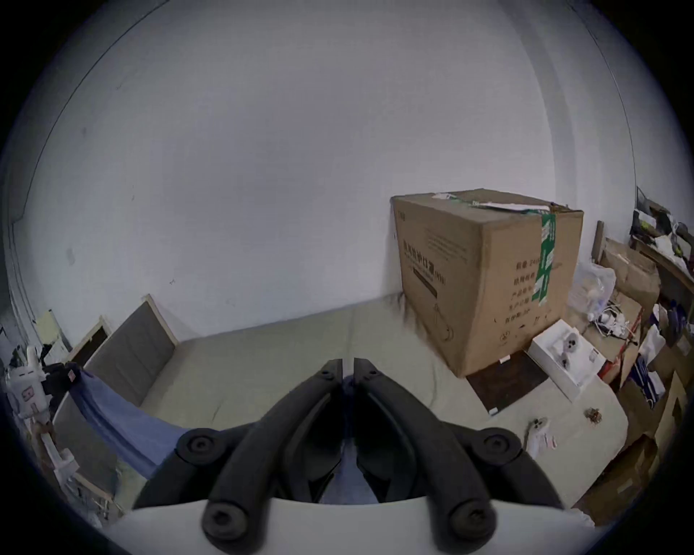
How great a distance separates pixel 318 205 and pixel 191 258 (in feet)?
2.352

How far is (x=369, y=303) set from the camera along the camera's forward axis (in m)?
1.053

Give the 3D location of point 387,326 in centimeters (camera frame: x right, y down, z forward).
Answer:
(17.6, 21.2, 86.6)

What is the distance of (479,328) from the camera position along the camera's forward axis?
0.463 metres

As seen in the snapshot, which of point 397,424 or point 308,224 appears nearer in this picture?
point 397,424

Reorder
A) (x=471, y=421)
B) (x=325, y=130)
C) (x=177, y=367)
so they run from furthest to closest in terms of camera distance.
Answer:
(x=177, y=367) > (x=325, y=130) > (x=471, y=421)

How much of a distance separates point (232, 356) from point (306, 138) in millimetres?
1057

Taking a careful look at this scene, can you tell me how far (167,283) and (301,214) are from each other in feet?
2.941

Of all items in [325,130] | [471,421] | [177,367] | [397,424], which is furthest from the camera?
[177,367]

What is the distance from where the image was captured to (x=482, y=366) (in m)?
0.549

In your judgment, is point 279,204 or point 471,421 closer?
point 471,421

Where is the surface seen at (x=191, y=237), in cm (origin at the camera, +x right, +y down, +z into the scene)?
(-77.6, -20.2, 82.5)

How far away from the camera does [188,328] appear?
1027mm

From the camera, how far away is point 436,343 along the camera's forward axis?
28.03 inches

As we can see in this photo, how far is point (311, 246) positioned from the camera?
936 millimetres

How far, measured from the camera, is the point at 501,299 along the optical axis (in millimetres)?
427

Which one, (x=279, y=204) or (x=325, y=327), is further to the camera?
(x=325, y=327)

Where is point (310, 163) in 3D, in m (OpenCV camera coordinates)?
(-0.155, -0.490, 0.781)

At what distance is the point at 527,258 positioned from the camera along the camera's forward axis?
38.5cm

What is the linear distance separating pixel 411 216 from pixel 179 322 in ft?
4.707

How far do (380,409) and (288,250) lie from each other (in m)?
0.927

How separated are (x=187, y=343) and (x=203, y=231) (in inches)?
29.01

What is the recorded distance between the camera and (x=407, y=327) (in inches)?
32.96
